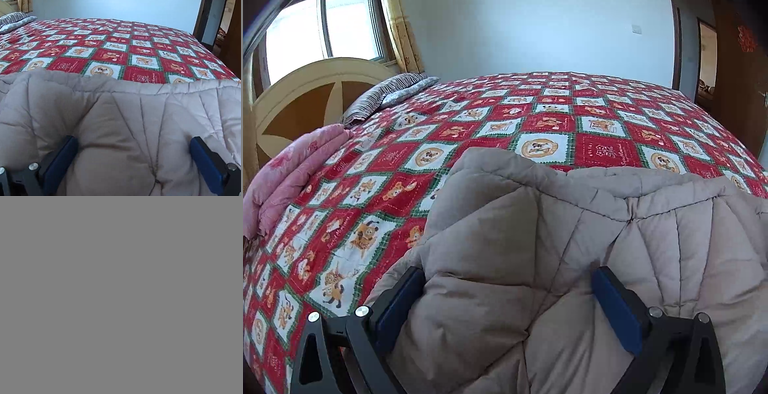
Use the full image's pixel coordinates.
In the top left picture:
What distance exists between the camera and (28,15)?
982 millimetres

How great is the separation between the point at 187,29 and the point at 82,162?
2.20 m

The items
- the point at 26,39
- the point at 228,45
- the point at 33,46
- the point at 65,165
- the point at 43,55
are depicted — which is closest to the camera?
the point at 65,165

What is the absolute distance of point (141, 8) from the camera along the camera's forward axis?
5.258 ft

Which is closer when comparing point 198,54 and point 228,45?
point 198,54

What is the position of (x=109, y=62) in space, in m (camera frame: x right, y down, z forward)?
(-0.028, -0.087, 0.334)

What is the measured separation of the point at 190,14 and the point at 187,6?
0.14 meters

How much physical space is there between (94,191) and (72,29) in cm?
76.6

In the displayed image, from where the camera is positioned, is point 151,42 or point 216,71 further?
point 151,42

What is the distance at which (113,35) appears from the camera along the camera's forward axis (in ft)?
1.86

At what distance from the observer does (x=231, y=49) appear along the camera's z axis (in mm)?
1647

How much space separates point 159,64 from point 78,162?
33.0 cm

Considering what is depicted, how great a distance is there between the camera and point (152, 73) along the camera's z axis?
1.040 ft

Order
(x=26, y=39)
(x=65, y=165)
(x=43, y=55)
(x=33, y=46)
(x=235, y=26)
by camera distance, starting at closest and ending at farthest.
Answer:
(x=65, y=165) < (x=43, y=55) < (x=33, y=46) < (x=26, y=39) < (x=235, y=26)

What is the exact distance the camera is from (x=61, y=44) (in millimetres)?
432

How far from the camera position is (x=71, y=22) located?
819 millimetres

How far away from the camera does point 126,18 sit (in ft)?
5.63

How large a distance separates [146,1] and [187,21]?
0.67m

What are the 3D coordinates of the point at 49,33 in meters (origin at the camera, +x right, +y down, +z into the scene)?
(-0.368, -0.322, 0.573)

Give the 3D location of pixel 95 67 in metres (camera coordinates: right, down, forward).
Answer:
(-0.059, -0.072, 0.312)

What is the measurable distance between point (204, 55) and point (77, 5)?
1883 mm

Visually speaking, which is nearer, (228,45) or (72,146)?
(72,146)

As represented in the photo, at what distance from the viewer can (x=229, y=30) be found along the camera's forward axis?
1.63 m
